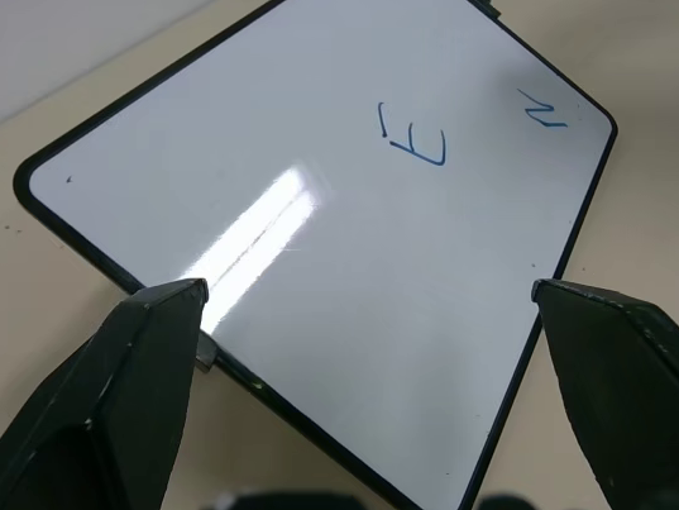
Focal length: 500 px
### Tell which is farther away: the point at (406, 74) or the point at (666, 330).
The point at (406, 74)

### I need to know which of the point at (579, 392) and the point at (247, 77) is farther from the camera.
The point at (247, 77)

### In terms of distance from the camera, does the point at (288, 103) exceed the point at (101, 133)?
Yes

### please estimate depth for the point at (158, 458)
7.3 centimetres

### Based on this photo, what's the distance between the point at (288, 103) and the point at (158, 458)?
18.6 centimetres

